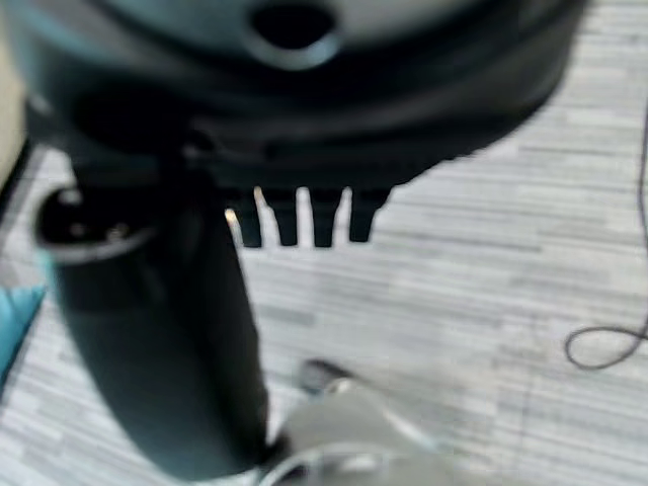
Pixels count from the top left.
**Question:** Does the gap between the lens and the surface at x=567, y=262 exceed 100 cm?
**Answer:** no

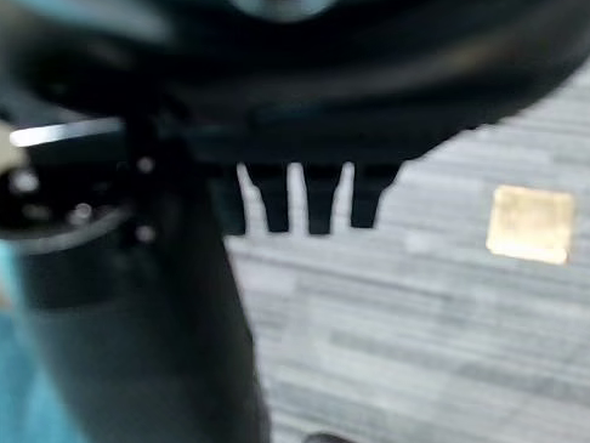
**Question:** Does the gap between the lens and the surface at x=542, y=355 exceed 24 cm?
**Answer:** yes

